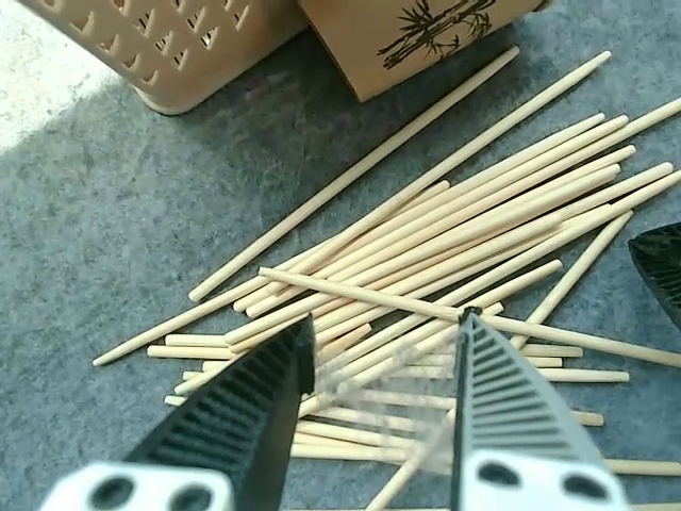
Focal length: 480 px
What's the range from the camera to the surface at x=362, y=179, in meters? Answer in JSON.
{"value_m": 0.231}

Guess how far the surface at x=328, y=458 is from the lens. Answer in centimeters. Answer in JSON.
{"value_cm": 22.0}

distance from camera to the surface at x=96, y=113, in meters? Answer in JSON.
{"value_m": 0.245}

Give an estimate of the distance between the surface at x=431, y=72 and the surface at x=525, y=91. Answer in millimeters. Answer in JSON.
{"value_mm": 44}

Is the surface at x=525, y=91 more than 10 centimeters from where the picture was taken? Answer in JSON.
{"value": true}

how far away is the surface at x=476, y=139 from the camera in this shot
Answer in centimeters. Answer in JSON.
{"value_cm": 22.0}

